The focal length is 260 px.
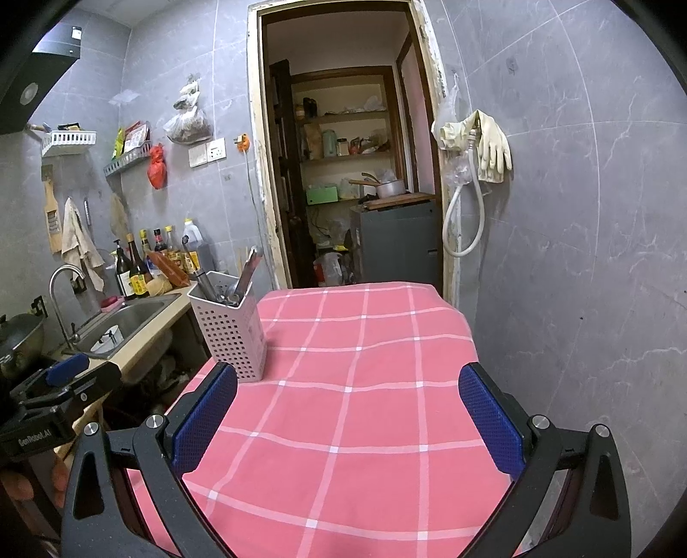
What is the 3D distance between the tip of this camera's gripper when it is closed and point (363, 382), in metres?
0.262

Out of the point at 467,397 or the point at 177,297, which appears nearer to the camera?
the point at 467,397

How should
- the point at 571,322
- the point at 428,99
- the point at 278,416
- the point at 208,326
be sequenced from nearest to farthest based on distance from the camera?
the point at 278,416, the point at 208,326, the point at 571,322, the point at 428,99

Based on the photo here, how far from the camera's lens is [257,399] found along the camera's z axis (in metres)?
0.352

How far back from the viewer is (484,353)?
101.1 centimetres

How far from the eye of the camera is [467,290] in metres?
1.056

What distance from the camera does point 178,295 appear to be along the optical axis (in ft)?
2.639

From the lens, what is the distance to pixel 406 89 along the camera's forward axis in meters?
1.553

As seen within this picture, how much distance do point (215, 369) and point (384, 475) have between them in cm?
22.5

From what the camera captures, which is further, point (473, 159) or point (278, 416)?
point (473, 159)

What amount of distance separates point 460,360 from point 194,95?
1192mm

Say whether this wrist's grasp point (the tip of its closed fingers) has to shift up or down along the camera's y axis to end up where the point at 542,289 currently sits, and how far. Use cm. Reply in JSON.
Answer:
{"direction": "up", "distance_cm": 3.9}

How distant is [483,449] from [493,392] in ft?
0.744

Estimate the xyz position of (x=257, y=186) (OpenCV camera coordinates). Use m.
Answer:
(-0.335, -0.397, 0.918)

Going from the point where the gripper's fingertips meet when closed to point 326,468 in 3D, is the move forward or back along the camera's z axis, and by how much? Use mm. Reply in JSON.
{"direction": "forward", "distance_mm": 111}

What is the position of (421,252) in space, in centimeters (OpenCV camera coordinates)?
(41.2, -20.3, 138.9)

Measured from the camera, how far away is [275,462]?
0.246 m

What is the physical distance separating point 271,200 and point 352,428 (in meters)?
0.884

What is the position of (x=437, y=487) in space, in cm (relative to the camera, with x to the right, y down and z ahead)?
(9.2, 19.8, 19.9)

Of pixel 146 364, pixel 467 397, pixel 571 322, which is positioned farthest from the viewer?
pixel 146 364

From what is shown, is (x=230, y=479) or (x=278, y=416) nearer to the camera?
(x=230, y=479)

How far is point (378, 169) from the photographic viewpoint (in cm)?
206.4

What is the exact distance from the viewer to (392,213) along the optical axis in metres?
1.314

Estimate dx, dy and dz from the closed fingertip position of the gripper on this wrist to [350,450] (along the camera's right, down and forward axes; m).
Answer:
(0.005, 0.146, 0.134)

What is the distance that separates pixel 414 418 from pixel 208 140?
1114 mm

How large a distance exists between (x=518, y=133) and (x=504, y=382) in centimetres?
85.7

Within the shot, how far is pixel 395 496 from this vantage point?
0.198 metres
